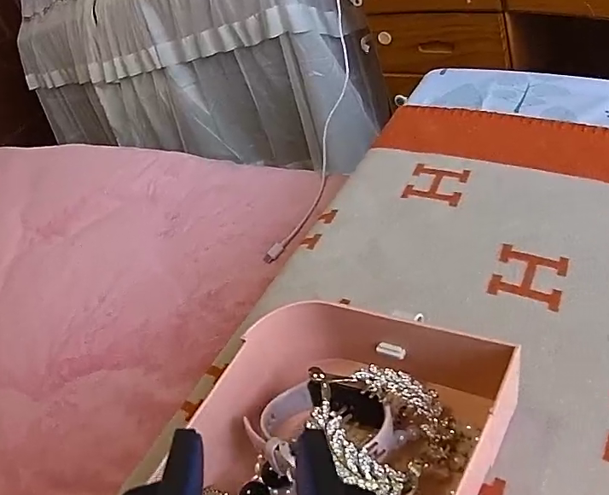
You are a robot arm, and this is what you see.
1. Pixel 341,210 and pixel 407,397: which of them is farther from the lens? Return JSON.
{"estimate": "pixel 341,210"}
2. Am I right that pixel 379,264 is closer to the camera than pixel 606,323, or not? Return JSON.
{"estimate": false}
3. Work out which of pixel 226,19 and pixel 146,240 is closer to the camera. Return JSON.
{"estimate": "pixel 146,240"}
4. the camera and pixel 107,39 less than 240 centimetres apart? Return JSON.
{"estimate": true}
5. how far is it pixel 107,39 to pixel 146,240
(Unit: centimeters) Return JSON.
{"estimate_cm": 111.5}
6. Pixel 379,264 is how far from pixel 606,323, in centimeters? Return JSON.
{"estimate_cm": 15.1}
